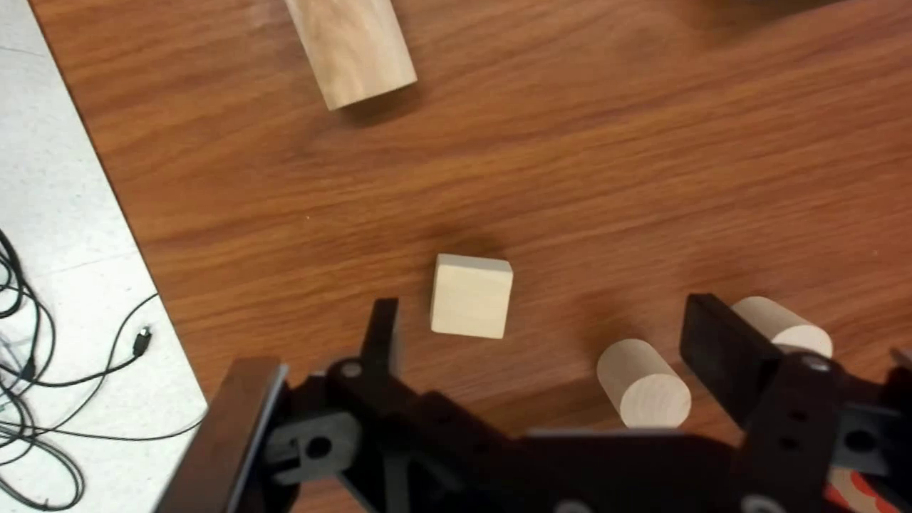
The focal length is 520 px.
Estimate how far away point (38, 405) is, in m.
1.07
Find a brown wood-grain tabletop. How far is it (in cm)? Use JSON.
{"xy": [605, 164], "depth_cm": 20.9}
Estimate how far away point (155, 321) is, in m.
1.03
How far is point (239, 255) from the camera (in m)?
0.21
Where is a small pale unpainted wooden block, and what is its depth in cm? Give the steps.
Location: (472, 298)
Edges: (467, 335), (475, 257)
Size in pixels = sqrt((475 - 467)**2 + (335 - 257)**2) = 78 px
Actual size ~ 3.2 cm
Distance from the camera = focal length * actual size / size in pixels = 520 * 3.2 / 78 = 21.3 cm
